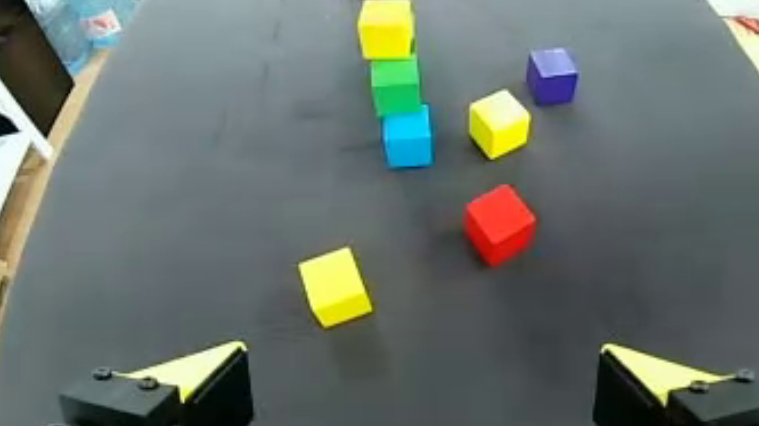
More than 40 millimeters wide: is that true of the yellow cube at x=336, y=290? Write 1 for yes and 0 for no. 0
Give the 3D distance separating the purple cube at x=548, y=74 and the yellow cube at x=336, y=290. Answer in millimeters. Around 214 millimeters.
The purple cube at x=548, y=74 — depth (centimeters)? 33.9 centimeters, roughly.
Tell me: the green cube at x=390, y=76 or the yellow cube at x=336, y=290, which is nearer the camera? The yellow cube is closer to the camera.
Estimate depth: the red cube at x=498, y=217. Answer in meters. 0.270 meters, roughly.
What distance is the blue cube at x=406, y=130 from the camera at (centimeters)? 31.2 centimeters, roughly.
